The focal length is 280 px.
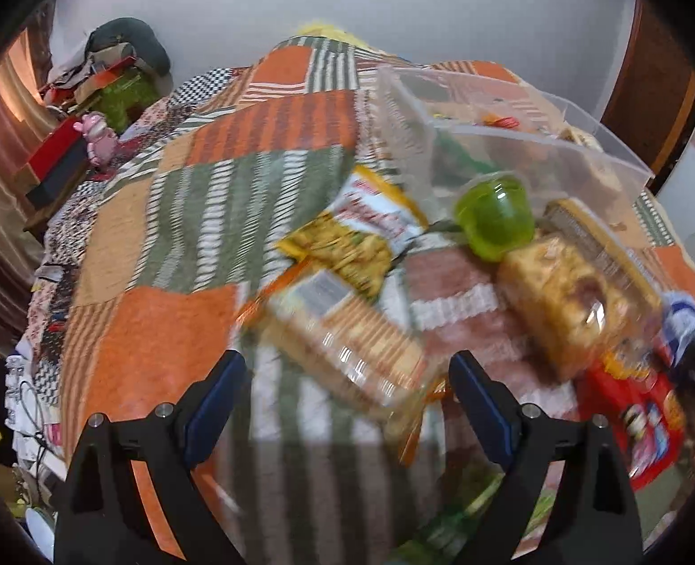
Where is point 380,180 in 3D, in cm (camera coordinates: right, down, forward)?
(2.2, -6.6, 16.9)

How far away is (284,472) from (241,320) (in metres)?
0.083

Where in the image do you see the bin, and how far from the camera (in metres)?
[504, 137], 0.115 metres

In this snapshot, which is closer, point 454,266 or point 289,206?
point 454,266

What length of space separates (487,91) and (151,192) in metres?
0.353

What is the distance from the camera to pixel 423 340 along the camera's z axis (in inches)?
5.53

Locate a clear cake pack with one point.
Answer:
(567, 293)

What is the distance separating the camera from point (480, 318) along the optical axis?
139mm

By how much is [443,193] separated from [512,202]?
0.042 metres

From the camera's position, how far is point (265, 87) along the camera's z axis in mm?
425

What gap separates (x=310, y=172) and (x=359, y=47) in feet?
2.186

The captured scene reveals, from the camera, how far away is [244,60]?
103.8 cm

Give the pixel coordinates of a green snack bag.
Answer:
(460, 516)

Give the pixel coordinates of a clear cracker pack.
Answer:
[348,341]

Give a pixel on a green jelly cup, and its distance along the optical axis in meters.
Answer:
(495,217), 0.131 meters

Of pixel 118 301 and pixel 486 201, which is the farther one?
pixel 118 301

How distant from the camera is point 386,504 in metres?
0.091

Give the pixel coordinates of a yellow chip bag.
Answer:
(357,230)

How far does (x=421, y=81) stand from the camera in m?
0.206

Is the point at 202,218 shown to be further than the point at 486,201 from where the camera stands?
Yes

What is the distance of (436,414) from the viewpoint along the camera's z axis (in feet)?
0.377

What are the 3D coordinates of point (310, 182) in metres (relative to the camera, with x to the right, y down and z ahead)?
(-0.027, -0.074, 0.194)

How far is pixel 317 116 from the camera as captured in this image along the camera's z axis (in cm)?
23.7
